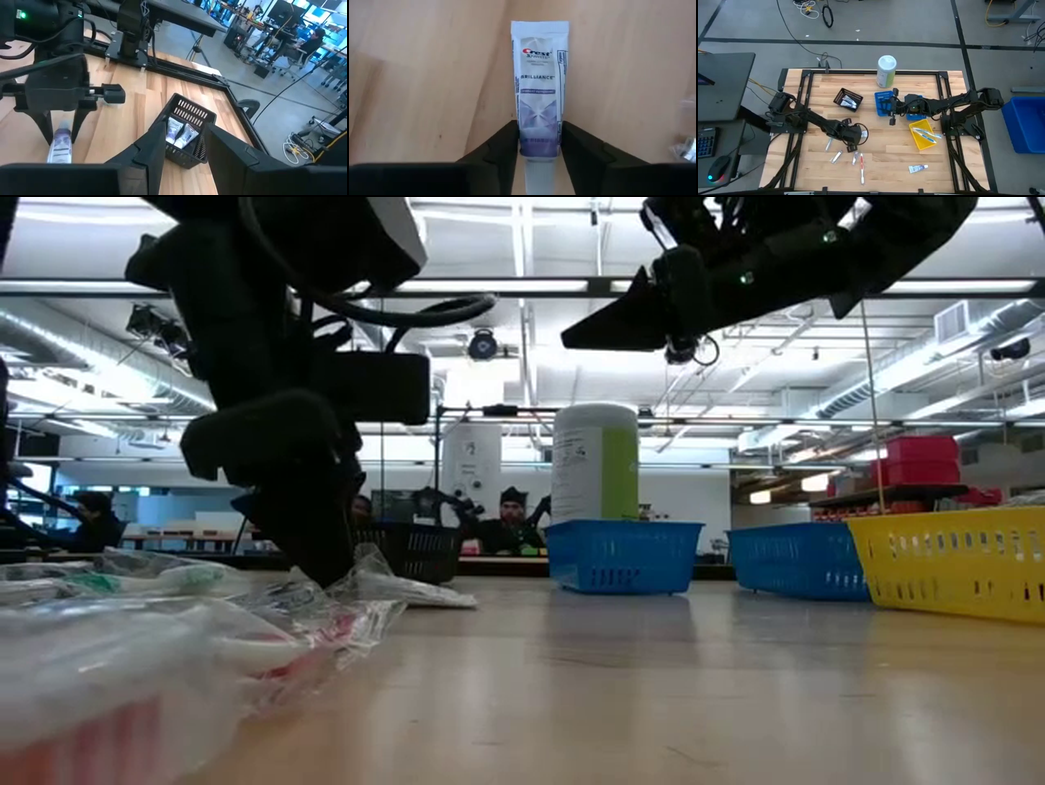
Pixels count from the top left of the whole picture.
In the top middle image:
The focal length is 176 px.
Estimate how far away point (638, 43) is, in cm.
11.0
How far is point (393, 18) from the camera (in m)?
0.119
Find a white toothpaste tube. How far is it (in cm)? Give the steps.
Location: (540, 86)
Opposite edges: (516, 108), (563, 108)
Size in pixels = 563 − 516 = 47 px
Actual size ≈ 2.5 cm
Distance from the camera = focal length × actual size ÷ size in pixels = 176 × 2.5 ÷ 47 = 9.4 cm
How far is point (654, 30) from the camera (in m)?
0.110
